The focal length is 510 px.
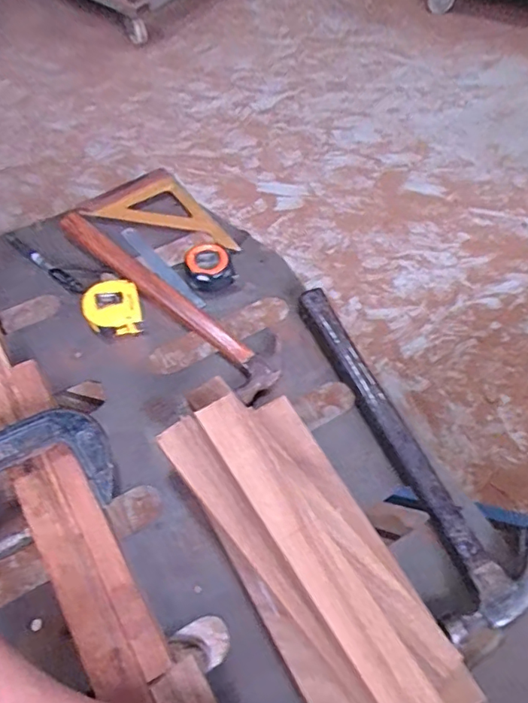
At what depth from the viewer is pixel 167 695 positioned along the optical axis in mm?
425

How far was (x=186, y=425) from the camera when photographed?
1.653 ft

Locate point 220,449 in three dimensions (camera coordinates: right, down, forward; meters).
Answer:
(-0.040, 0.091, 0.473)

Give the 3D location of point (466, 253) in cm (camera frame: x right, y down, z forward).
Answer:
(69.8, -33.8, 175.7)

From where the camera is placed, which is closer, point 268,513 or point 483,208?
point 268,513

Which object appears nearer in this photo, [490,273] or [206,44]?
[490,273]

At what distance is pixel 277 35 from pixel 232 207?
36.94 inches

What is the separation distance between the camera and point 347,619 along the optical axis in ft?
1.307

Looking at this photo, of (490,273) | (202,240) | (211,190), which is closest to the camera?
(202,240)

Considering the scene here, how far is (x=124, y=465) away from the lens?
565mm

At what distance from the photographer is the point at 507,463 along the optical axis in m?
1.403

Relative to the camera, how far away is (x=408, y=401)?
1.487 m

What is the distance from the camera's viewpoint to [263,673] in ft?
1.510

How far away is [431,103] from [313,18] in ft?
2.295

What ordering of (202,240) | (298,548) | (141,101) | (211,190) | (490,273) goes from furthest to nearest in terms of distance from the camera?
(141,101) → (211,190) → (490,273) → (202,240) → (298,548)

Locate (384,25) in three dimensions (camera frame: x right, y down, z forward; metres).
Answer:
(0.542, -1.455, 2.337)

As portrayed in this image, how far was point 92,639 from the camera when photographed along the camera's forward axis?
1.427 feet

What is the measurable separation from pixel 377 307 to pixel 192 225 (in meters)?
1.062

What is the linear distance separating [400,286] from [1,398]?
1.381 m

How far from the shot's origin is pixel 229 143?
2.031 meters

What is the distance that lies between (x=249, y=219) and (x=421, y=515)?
149.3cm

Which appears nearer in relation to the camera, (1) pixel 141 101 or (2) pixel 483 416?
(2) pixel 483 416

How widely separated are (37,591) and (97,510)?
0.097 meters
